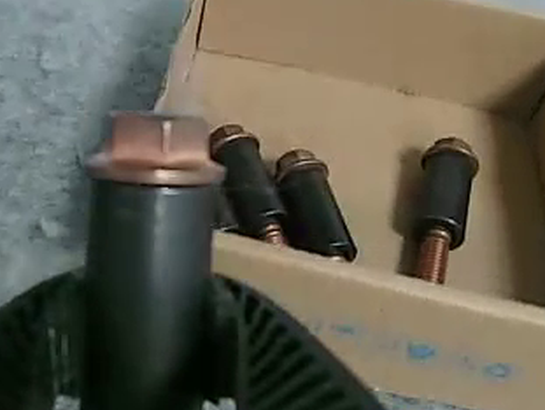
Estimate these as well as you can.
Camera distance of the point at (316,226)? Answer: 26.6cm
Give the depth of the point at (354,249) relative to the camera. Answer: 26.9cm
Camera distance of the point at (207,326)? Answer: 12.2cm
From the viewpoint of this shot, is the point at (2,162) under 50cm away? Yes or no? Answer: yes
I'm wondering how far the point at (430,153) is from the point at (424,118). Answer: 3.8cm
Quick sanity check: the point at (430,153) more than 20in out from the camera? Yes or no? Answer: no
